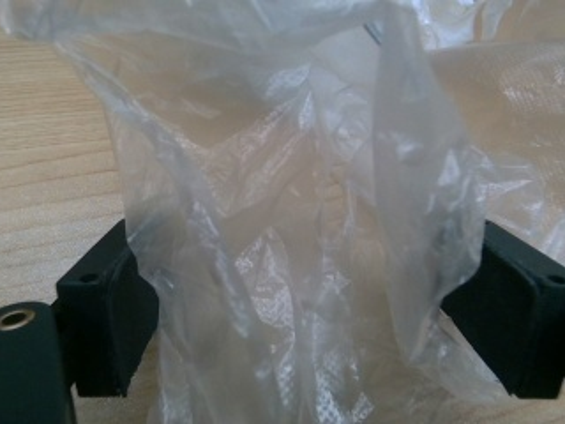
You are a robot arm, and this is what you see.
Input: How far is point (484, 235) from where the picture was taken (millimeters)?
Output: 84
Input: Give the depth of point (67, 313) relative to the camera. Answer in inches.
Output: 2.5
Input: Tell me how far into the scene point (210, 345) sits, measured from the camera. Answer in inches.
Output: 3.3
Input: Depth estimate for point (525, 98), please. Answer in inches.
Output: 6.0
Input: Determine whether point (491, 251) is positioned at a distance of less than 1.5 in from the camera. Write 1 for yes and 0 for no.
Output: 0
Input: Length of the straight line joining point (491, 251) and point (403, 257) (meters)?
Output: 0.021
